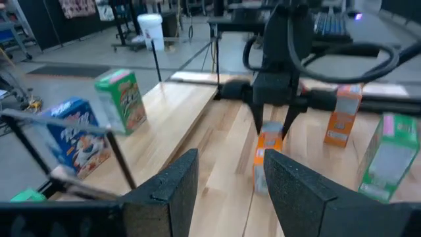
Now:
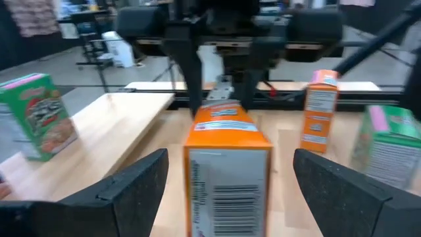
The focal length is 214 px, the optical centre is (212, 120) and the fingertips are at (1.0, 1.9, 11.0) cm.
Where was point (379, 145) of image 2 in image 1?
[385, 146]
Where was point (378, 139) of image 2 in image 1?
[385, 142]
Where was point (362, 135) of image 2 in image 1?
[375, 136]
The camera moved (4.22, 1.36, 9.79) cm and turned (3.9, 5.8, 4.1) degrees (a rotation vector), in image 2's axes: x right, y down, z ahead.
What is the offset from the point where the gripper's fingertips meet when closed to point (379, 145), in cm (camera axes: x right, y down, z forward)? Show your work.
Match in image 1: (385, 146)
Lens distortion: small
With the camera's turn undone = (385, 146) rotated by (-3.9, -5.8, -4.1) degrees = (355, 148)
Parallax in x = 355 − 379 = -24 px
Pixels from centre = 355 − 212 = 143 px
Depth = (focal length × move right − pixels from centre × move ahead) ÷ parallax = (214 × 4.22 − 143 × 9.79) ÷ (-24) = (903.08 − 1399.97) ÷ (-24) = -496.89 ÷ (-24) = 20.7 cm
Right of the camera ≈ 16.5 cm
Down from the camera ≈ 2.5 cm
Offset = (right, down, depth) − fingertips = (16.5, 2.5, 20.7) − (1.0, 1.9, 11.0) = (15.5, 0.6, 9.7) cm
Would closing now pinch that exact spot? no
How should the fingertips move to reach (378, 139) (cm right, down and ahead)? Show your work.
Match in image 1: (385, 142)
Lens distortion: small
With the camera's turn undone = (385, 142) rotated by (-3.9, -5.8, -4.1) degrees = (354, 144)
Parallax in x = 354 − 378 = -24 px
Pixels from centre = 354 − 212 = 142 px
Depth = (focal length × move right − pixels from centre × move ahead) ÷ parallax = (214 × 4.22 − 142 × 9.79) ÷ (-24) = (903.08 − 1390.18) ÷ (-24) = -487.1 ÷ (-24) = 20.3 cm
Right of the camera ≈ 16.0 cm
Down from the camera ≈ 1.9 cm
Offset = (right, down, depth) − fingertips = (16.0, 1.9, 20.3) − (1.0, 1.9, 11.0) = (15.0, 0.0, 9.3) cm
Would closing now pinch that exact spot? no
